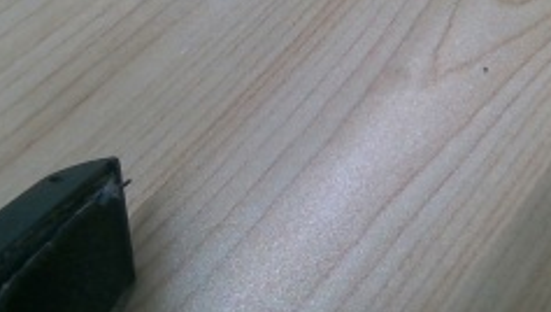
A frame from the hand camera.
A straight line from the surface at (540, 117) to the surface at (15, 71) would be 12.0 cm long.
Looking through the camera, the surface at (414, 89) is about 11.1 cm away.
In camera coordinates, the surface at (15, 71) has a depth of 12.3 cm.
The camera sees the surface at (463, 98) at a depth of 10.8 cm.
